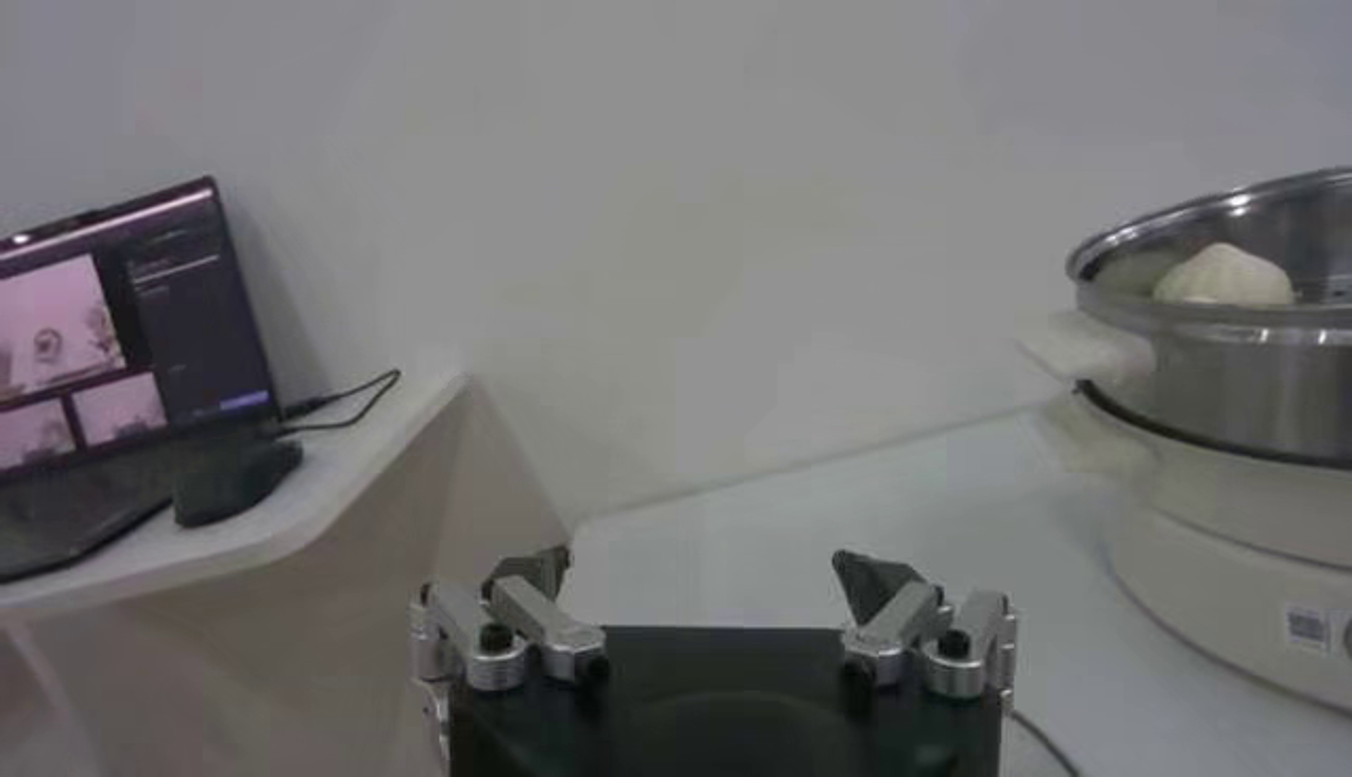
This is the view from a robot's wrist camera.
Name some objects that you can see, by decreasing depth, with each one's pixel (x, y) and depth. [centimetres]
1. black laptop: [132, 351], 69.6 cm
2. black computer mouse: [233, 482], 48.5 cm
3. white steamed bun: [1222, 273], 44.5 cm
4. white electric steamer pot: [1230, 429], 33.3 cm

